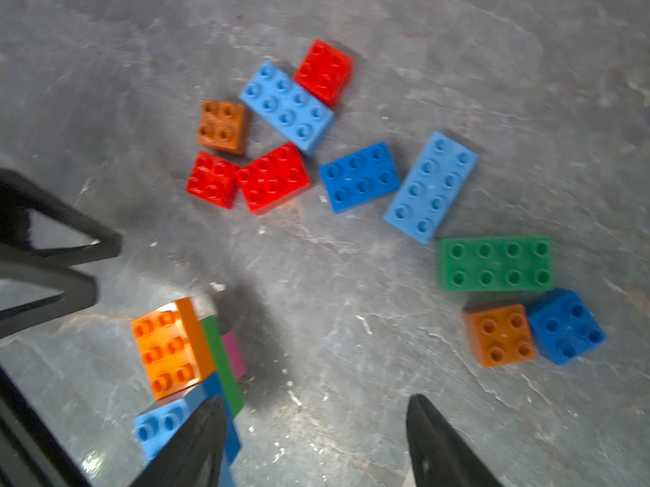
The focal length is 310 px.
Sideways distance, fingertips to the orange brick near x=169, y=333? I need it in centimeters. No need to be exact. Use a full sentence.

The lateral shift required before the jaws line up with the orange brick near x=169, y=333 is 9 cm to the left.

Give me the in-plane correction for aiming the gripper at the blue brick near x=436, y=177. I need it in centimeters. No need to be exact. Use a full sentence.

You point straight at the blue brick near x=436, y=177 after moving 8 cm to the right and 3 cm up.

Given the gripper's current pointing direction, how far ahead of the fingertips is the orange brick near x=169, y=333? I need it in centimeters. No need to be exact. Use a full sentence.

To be level with the orange brick near x=169, y=333, the gripper must still advance 8 cm.

In a straight line, how far is the green brick near x=497, y=263 from the fingertips? I need it in centimeters. No need to be exact. Use a full sentence.

The straight-line distance between the gripper tips and the green brick near x=497, y=263 is 15 cm.

